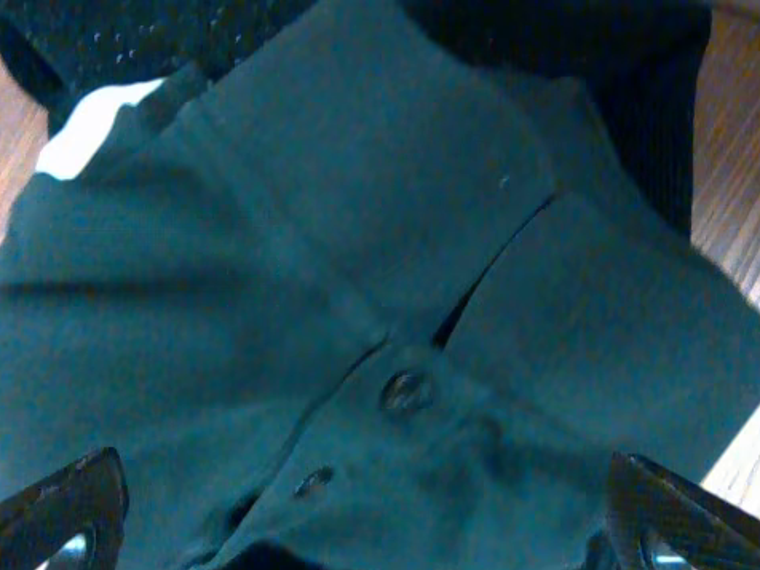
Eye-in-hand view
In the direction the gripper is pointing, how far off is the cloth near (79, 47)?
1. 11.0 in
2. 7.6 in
2

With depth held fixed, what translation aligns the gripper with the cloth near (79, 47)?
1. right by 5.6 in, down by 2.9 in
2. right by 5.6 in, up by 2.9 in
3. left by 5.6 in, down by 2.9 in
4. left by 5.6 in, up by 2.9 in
4

